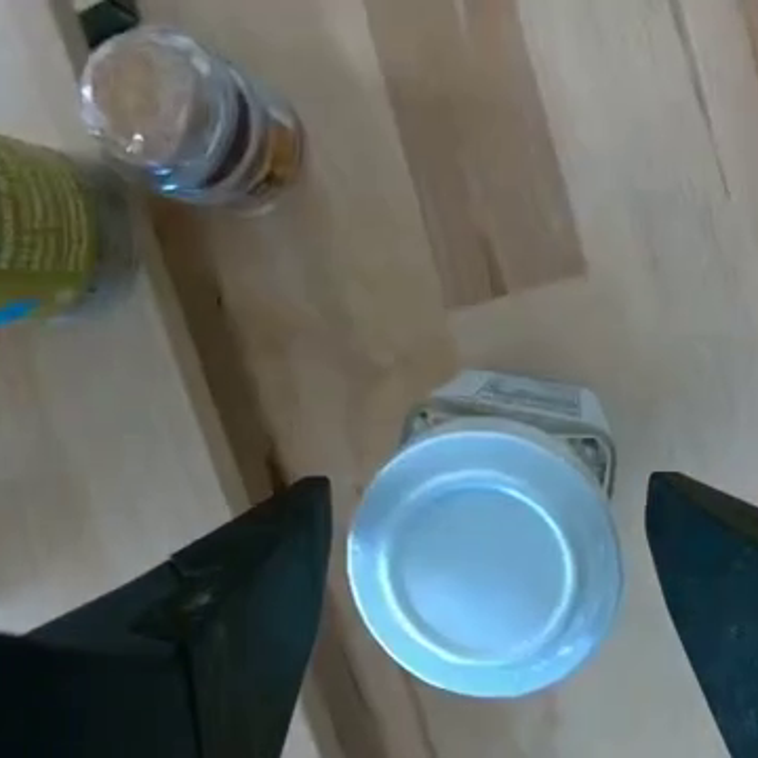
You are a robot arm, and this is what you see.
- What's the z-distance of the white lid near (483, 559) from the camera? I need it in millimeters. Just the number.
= 106
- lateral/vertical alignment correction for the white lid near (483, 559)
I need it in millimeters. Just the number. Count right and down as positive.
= [-2, +7]
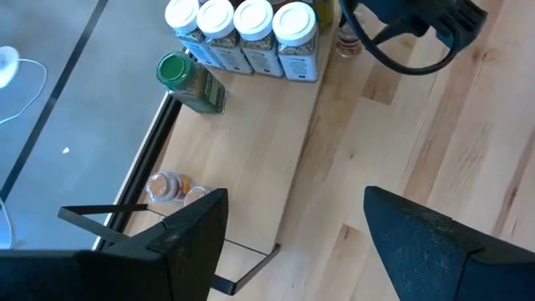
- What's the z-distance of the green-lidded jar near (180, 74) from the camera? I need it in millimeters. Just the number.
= 296
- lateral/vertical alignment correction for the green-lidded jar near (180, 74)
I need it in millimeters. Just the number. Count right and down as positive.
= [-108, -35]
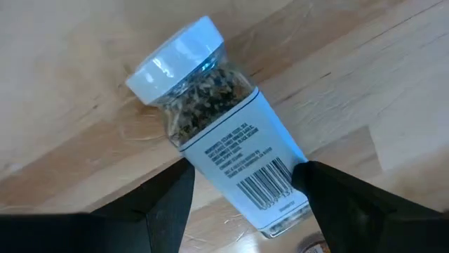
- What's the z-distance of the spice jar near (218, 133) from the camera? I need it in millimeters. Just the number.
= 89
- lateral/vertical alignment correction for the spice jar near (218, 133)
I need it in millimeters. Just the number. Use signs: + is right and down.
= [-14, -22]
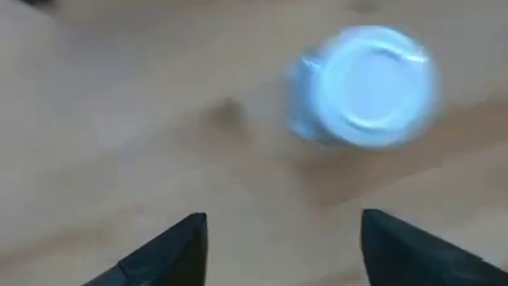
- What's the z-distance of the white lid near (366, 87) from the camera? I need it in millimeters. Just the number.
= 151
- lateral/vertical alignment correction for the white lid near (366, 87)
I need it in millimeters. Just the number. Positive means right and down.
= [+35, -28]
